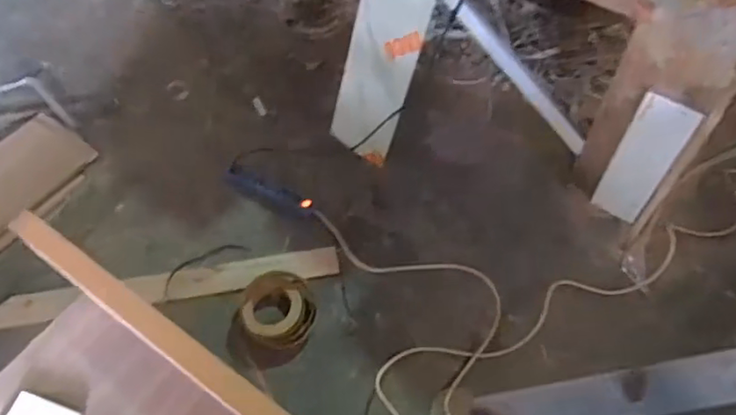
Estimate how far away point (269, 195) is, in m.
1.681
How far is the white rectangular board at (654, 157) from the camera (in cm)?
143.1
